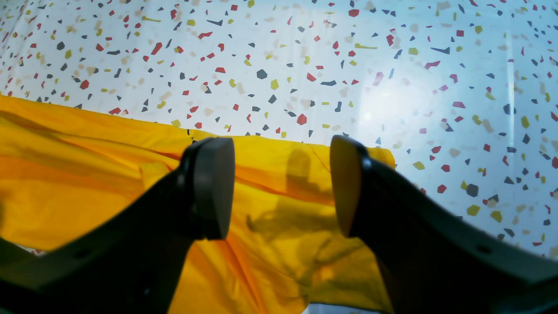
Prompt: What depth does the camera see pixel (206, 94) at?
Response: 0.321 m or so.

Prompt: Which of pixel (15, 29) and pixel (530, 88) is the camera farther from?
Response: Pixel (15, 29), it's more distant.

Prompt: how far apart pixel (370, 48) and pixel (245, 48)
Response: Looks like 0.169 m.

